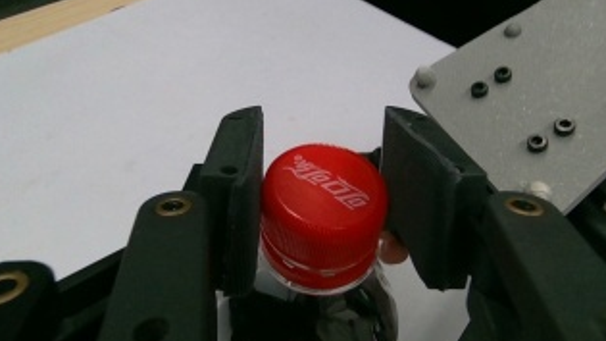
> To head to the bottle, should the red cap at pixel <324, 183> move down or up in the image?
Down
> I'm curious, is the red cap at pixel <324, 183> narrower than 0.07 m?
Yes
